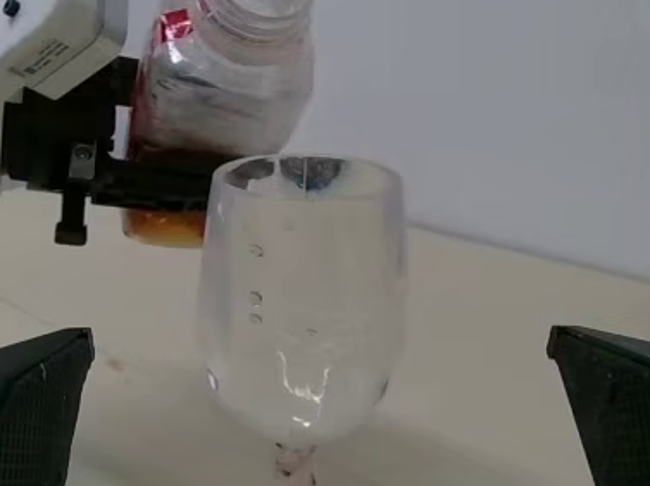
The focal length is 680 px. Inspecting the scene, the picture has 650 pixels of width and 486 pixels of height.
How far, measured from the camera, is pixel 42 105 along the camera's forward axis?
223 millimetres

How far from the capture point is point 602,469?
3.61 inches

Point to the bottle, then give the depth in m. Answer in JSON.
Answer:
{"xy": [223, 64], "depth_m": 0.215}

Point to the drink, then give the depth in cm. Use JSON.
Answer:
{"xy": [162, 226], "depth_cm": 26.1}

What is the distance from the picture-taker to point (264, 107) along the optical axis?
22.9 centimetres

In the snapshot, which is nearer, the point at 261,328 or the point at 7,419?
the point at 7,419

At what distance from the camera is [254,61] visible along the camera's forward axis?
0.710ft

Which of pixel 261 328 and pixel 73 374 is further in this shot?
pixel 261 328

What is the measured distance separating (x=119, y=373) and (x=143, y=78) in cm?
25.5

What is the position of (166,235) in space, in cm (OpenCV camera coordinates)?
(-6.4, -0.3, 26.7)

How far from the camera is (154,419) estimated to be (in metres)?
0.385

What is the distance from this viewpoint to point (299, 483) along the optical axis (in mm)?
241

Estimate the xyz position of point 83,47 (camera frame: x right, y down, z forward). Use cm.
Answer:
(-7.1, -5.7, 19.5)

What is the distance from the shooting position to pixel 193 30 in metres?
0.212

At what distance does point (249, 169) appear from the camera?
0.623 ft

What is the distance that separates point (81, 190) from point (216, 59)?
0.071 metres

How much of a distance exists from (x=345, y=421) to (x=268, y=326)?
42 mm

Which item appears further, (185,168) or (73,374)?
(185,168)

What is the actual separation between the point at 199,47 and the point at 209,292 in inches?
3.05
